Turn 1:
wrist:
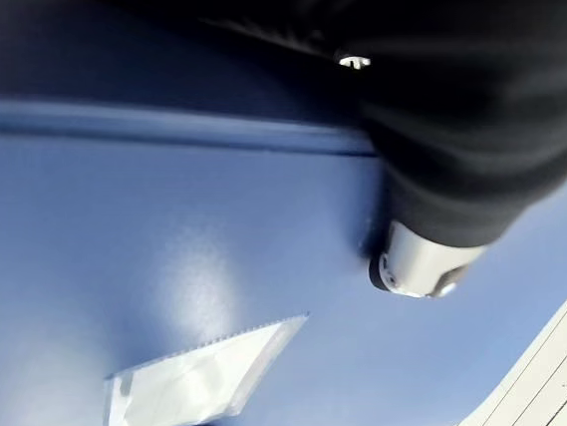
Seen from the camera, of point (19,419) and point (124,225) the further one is point (19,419).
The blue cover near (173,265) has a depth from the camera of 7 cm.
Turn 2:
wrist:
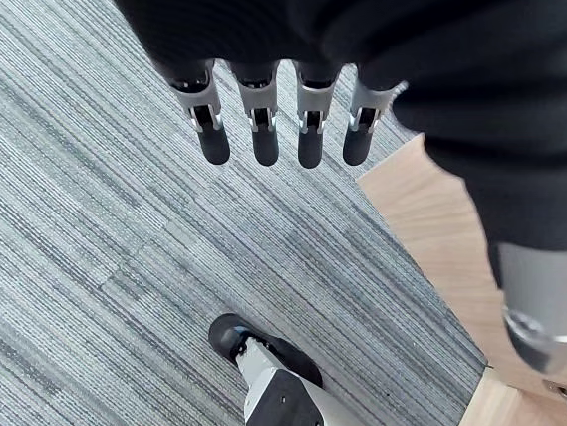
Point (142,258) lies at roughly 47 cm from the camera.
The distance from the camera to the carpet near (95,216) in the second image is 47 cm.
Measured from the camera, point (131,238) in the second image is 47 cm away.
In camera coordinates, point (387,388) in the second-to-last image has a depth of 16 cm.
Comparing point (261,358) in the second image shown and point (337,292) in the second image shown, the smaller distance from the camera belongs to point (261,358) in the second image shown.
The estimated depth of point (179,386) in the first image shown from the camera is 10 cm.
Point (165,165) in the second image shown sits 50 cm from the camera.
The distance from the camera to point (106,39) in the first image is 7 cm.
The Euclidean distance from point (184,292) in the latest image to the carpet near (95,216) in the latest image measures 18 cm.
